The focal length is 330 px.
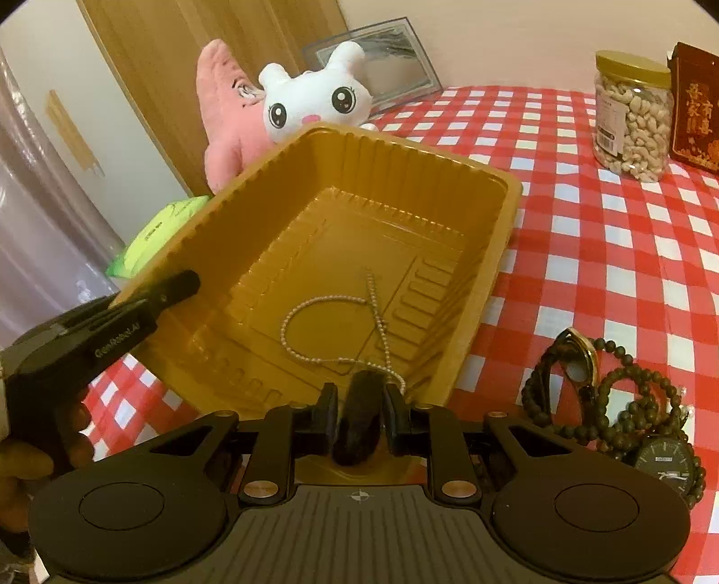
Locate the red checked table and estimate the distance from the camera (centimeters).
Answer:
(609, 252), 23.5 centimeters

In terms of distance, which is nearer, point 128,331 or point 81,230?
point 128,331

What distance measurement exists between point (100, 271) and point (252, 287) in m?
1.118

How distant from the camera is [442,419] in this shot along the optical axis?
3.30 inches

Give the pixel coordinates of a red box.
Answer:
(697, 107)

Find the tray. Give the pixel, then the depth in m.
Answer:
(252, 202), 0.275 m

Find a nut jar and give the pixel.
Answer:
(631, 116)

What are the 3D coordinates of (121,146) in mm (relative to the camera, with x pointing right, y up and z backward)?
(-406, 258, -433)

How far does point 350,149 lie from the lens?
1.018ft

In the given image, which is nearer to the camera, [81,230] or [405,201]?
[405,201]

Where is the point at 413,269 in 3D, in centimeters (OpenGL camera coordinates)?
(4.5, 1.9, -28.3)

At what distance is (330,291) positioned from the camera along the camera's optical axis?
0.272 meters

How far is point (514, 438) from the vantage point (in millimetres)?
70

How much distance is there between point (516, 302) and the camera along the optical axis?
0.239 m

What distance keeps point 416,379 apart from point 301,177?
225mm

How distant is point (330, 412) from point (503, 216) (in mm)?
201

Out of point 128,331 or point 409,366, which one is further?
point 409,366

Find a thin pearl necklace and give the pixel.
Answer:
(333, 324)

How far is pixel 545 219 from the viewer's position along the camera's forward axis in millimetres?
284

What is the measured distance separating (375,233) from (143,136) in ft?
1.212

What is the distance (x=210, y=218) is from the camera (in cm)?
24.1

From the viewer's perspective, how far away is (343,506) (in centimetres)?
5.1
